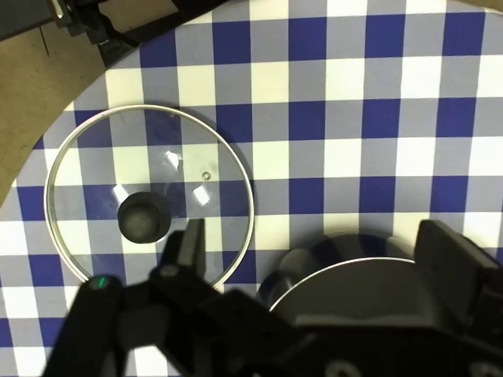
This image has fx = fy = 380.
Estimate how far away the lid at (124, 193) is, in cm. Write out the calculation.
Physical size ≈ 24.6 cm
Endpoints: (44, 193), (252, 195)
Size in the image = √((252 − 44)² + (195 − 193)²) = 208 px
Depth = focal length × physical size / size in the image = 380 × 24.6 / 208 = 44.9 cm
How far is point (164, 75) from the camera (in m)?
0.422
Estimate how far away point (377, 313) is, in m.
0.447
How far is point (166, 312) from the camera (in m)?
0.112
